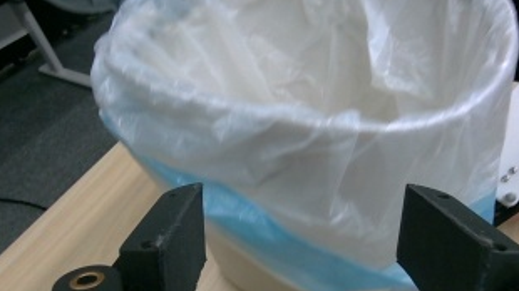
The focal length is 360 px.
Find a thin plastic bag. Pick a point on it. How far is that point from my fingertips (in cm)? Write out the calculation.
Where the fingertips would meet: pixel (302, 209), depth ≈ 11.4 cm
Thin plastic bag: pixel (303, 96), depth ≈ 34.0 cm
Forward = object depth - fingertip depth = 34.0 - 11.4 = 22.6 cm
Right of the fingertips ≈ 2.1 cm
Down from the fingertips ≈ -9.1 cm
Total distance = sqrt(forward^2 + right^2 + down^2) = sqrt(22.6^2 + 2.1^2 + (-9.1)^2) = 24.5 cm
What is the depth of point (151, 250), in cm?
6.9
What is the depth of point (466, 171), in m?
0.155
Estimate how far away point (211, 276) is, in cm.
36.9
